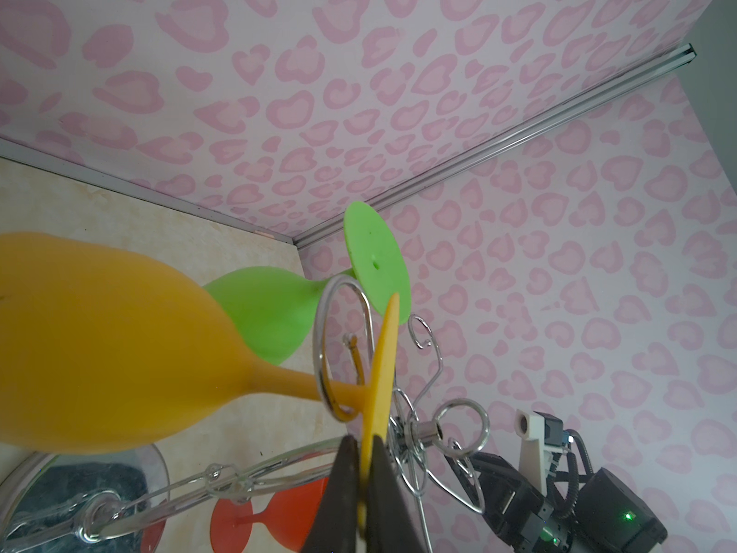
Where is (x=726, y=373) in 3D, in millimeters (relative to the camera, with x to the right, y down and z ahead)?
(706, 179, 634)

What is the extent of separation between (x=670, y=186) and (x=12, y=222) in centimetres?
106.8

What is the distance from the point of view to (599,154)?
2.330 feet

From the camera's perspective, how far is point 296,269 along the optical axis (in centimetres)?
80.5

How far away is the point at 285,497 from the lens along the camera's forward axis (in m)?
0.370

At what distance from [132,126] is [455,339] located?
732 mm

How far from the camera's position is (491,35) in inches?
18.24

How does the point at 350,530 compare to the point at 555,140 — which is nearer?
the point at 350,530

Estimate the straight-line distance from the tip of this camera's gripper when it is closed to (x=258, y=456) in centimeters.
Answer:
48.4

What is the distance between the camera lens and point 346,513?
0.211ft

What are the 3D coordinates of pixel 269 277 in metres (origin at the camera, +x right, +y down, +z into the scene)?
(-0.069, 0.001, 0.214)

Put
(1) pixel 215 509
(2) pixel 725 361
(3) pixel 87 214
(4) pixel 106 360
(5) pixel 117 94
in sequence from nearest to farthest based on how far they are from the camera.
(4) pixel 106 360 → (5) pixel 117 94 → (3) pixel 87 214 → (1) pixel 215 509 → (2) pixel 725 361

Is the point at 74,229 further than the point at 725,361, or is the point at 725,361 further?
the point at 725,361

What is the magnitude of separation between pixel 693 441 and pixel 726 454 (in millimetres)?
50

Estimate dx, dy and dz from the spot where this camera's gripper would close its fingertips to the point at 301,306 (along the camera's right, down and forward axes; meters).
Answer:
(-0.042, -0.032, 0.115)

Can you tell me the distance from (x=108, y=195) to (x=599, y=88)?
0.939 meters

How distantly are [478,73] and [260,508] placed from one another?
73.7 cm

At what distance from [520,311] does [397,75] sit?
1.817ft

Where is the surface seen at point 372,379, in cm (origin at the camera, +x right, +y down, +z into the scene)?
(0.1, 3.0, 9.7)

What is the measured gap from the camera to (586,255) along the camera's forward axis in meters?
0.712

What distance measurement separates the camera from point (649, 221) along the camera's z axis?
68.0cm

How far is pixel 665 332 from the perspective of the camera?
2.182 feet

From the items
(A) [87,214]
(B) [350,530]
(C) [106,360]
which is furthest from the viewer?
(A) [87,214]

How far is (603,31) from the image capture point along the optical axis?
1.781ft

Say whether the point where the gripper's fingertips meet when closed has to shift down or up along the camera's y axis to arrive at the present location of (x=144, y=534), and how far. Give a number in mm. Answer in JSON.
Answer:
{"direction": "down", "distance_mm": 189}

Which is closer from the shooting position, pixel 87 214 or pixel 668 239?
pixel 87 214

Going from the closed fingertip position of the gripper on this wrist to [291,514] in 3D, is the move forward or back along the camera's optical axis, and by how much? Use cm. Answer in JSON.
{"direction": "forward", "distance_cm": 26.0}
